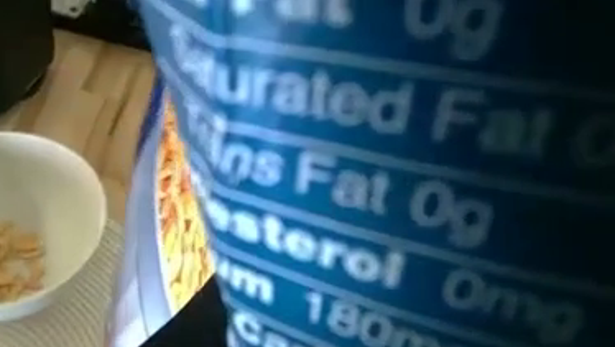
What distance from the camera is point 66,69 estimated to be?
1.800 ft

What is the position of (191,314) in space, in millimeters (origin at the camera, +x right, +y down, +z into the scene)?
(-15, 18, 67)

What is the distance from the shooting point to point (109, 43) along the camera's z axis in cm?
59.9

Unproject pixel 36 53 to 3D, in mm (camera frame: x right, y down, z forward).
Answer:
(-261, -116, 478)

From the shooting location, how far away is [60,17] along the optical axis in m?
0.581

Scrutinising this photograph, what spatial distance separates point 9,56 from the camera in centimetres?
43.2

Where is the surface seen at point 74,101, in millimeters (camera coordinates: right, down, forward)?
(-243, -75, 526)

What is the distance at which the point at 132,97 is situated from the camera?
55.6cm

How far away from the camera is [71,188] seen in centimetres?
38.5

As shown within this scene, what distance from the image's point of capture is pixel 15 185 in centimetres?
37.9

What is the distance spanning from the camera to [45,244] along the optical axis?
0.402 metres

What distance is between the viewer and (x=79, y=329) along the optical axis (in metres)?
0.383
